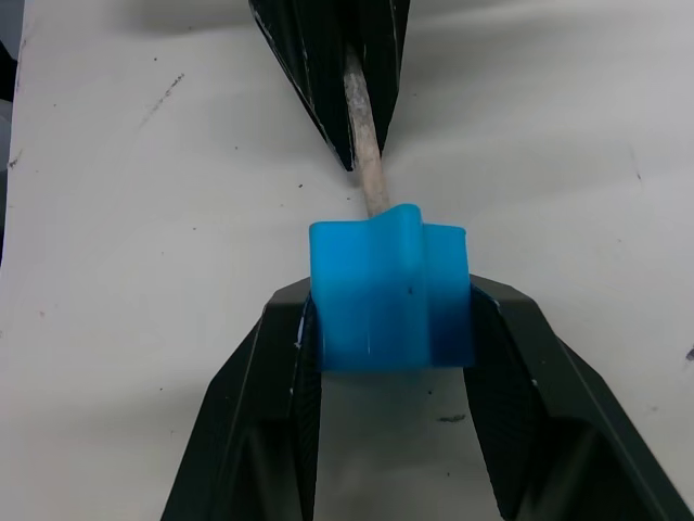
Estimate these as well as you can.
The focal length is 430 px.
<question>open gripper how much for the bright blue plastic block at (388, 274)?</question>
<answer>3.0 centimetres</answer>
